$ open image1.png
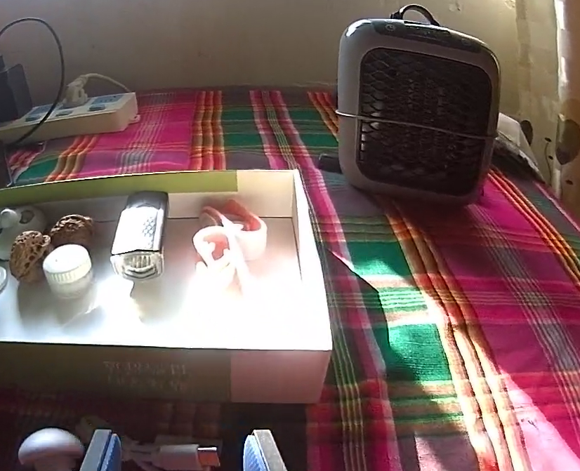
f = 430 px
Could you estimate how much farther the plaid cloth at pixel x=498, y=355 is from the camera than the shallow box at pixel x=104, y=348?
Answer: 0.062 metres
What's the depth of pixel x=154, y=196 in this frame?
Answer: 0.262 metres
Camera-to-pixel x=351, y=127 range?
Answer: 0.304 metres
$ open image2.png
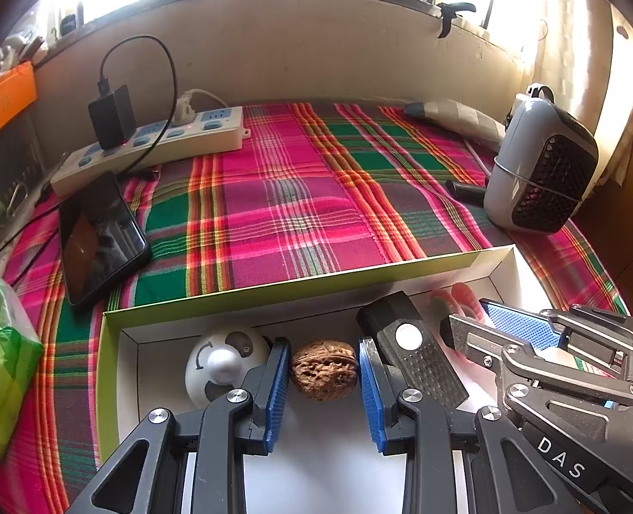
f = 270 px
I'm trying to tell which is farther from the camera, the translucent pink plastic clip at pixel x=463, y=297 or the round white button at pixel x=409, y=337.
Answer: The translucent pink plastic clip
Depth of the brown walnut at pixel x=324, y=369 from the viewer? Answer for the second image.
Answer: 0.098 metres
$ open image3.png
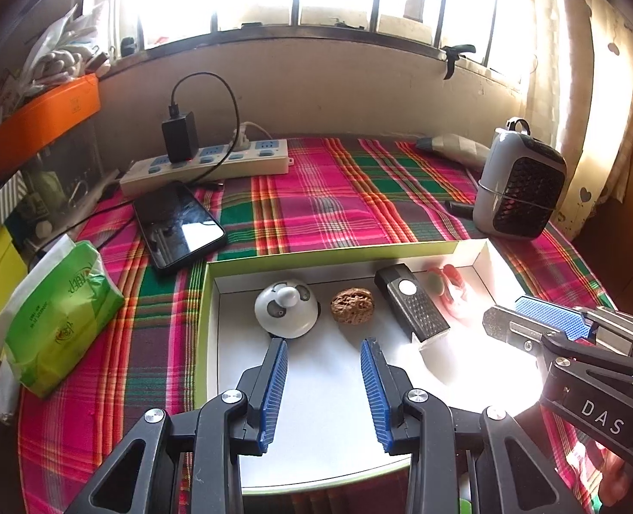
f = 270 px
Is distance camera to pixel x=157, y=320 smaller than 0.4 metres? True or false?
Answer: True
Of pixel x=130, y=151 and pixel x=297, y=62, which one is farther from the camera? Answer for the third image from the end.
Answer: Pixel x=297, y=62
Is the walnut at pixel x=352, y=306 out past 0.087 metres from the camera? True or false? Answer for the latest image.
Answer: True
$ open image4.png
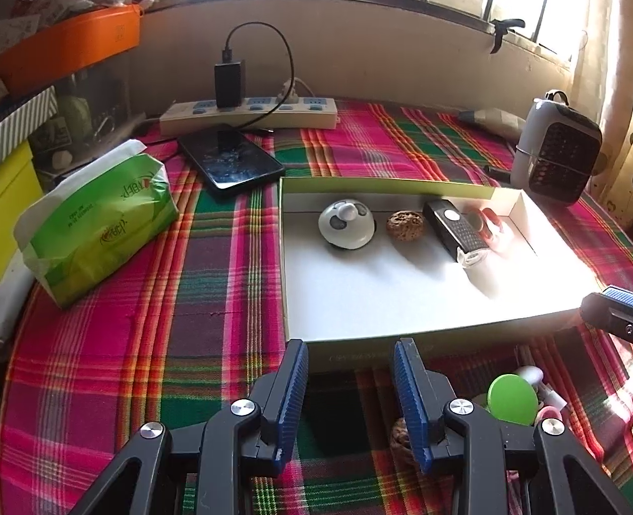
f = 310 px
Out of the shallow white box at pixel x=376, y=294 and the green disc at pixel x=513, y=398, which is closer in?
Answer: The green disc
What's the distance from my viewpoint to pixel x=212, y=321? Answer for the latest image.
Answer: 0.186 metres
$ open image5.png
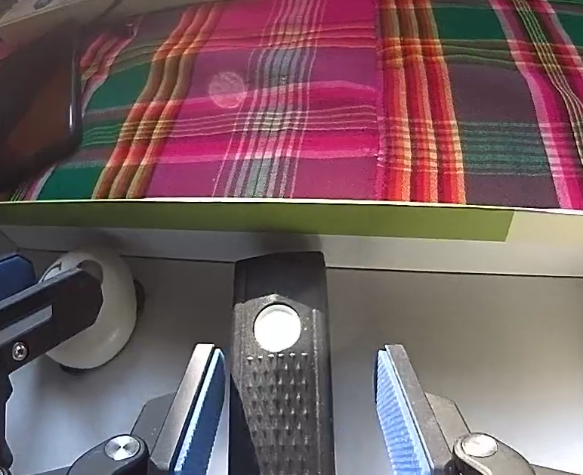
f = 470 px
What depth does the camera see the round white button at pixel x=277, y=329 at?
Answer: 0.122 metres
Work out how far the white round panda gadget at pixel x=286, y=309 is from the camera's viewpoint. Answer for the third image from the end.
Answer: 0.169 metres
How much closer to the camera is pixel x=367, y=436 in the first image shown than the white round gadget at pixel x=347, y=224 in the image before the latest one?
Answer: 0.067 metres
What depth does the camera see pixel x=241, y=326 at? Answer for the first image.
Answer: 0.205 metres
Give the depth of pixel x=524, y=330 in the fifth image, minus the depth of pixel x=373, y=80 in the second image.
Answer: -0.241 metres
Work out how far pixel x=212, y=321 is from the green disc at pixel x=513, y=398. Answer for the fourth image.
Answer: 0.179 metres
